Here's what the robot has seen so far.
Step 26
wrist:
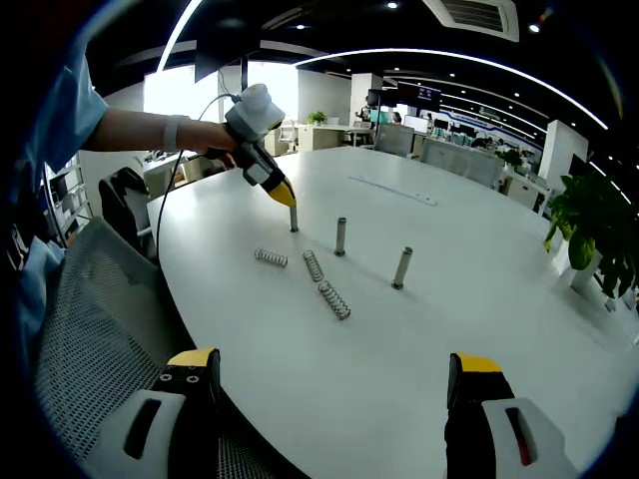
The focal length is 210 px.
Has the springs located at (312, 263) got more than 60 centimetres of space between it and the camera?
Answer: No.
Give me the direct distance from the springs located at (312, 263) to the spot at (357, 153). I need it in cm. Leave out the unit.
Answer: 91.4
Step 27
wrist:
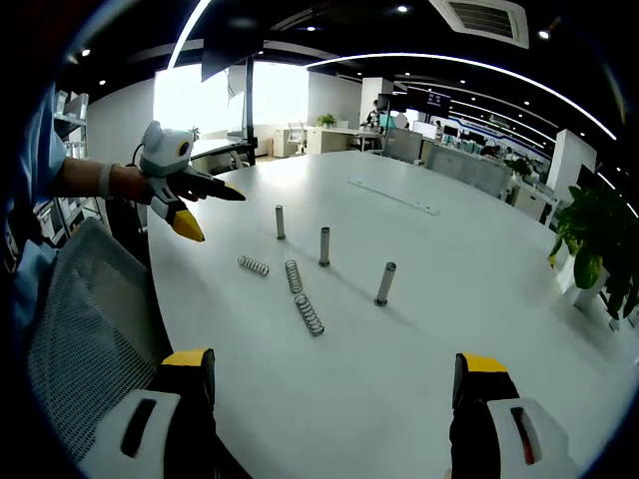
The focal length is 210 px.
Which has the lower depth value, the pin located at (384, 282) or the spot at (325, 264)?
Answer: pin located at (384, 282)
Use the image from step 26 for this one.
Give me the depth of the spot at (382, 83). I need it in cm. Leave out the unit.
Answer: 409.2
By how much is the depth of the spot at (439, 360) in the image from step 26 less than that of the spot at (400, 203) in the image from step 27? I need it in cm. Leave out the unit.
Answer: 34.1
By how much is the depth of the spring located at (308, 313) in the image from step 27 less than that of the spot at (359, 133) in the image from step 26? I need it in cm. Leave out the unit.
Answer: 323.4
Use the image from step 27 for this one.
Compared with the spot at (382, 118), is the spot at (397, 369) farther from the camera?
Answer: No.
